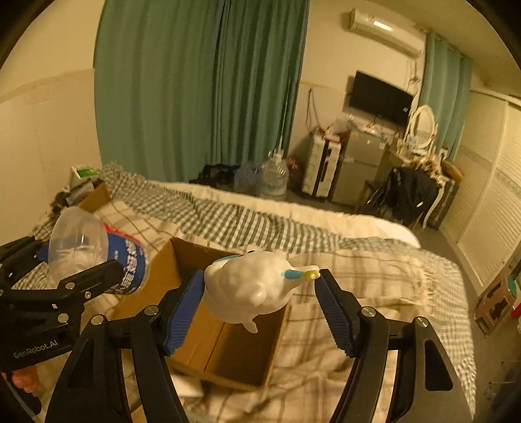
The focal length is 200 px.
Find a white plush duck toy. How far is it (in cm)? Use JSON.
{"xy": [250, 289], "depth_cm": 9.8}
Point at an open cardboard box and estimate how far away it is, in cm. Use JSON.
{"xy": [234, 354], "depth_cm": 26.8}
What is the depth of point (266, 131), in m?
2.145
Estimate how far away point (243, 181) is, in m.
1.907
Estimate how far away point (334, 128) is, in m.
1.833
